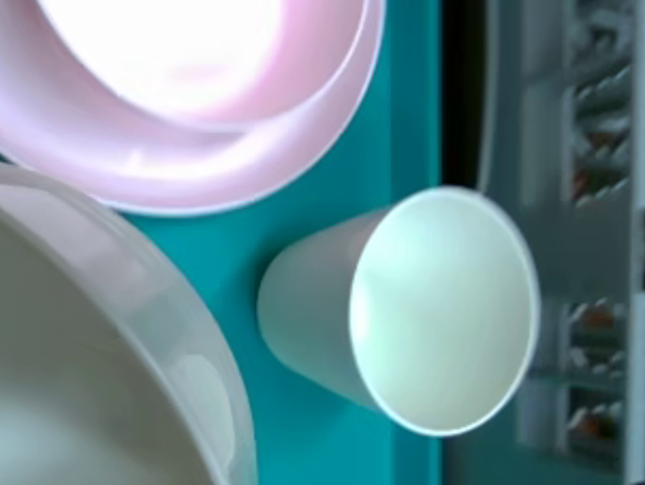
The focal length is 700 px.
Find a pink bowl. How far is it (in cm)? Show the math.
Position in the image: (208, 16)
Opposite edges: (54, 27), (362, 27)
Span in pixels = 362 - 54 = 308 px
Actual span ≈ 10.6 cm
Distance = focal length · actual span / span in pixels = 700 · 10.6 / 308 = 24.1 cm
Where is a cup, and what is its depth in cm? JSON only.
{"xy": [398, 298], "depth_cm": 28.1}
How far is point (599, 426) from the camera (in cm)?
25.2
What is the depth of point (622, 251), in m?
0.24
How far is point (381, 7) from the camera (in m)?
0.28
